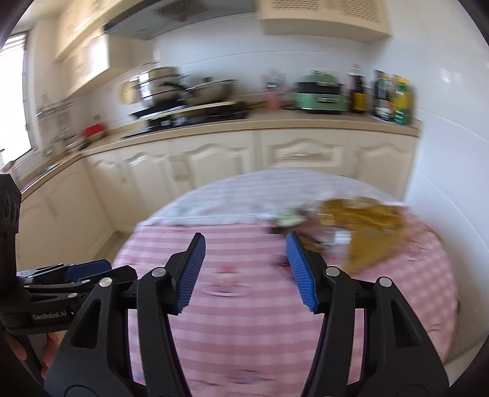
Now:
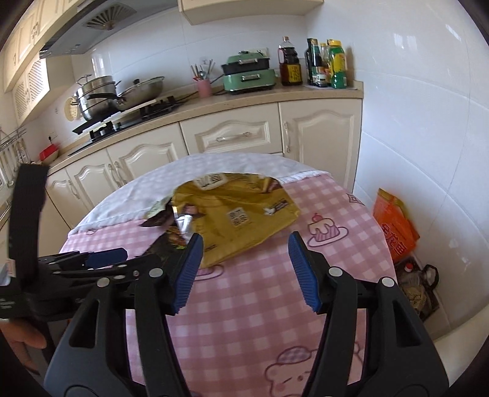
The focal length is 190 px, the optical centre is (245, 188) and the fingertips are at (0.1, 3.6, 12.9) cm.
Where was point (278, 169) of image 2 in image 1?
[372, 196]
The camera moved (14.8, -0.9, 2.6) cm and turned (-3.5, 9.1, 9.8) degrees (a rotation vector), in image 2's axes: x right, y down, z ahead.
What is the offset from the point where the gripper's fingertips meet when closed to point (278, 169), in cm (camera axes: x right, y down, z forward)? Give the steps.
Same point in image 1: (372, 196)
Lens distortion: too large to triangulate
Depth ≈ 34.1 cm
Right of the camera = (x − centre x) × depth ÷ focal length = (278 − 245) × 34.1 ÷ 190 = 5.9 cm
Down from the camera = (y − centre y) × depth ÷ focal length = (169 − 188) × 34.1 ÷ 190 = -3.4 cm
From the fingertips = (right, down, depth) − fingertips = (5.9, -3.4, 34.1) − (0.1, 3.6, 12.9) = (5.8, -7.0, 21.2) cm
Would the fingertips close on that exact spot? no
